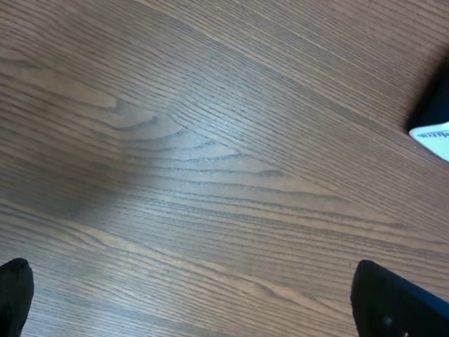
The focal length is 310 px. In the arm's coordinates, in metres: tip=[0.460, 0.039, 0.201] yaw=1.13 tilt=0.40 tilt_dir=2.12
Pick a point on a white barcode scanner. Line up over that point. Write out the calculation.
White barcode scanner: pixel (447, 130)
Going straight down, the gripper lands at: (139, 178)
Gap right in the picture ~ 0.310 m
Gap up in the picture ~ 0.050 m
Picture right, in the arm's axes = (cos(yaw), sin(yaw)) = (cos(1.13), sin(1.13)) = (0.427, 0.904)
Picture up, in the arm's axes = (-sin(yaw), cos(yaw)) = (-0.904, 0.427)
Move = gap right * picture right + gap up * picture up = 0.310 * (0.427, 0.904) + 0.050 * (-0.904, 0.427) = (0.087, 0.302) m
New position = tip + move = (0.460, 0.039) + (0.087, 0.302) = (0.547, 0.341) m
Distance to move = sqrt(0.087**2 + 0.302**2) = 0.314 m
Lined up before moving (within 0.02 m)? 0.314 >= 0.02, so no
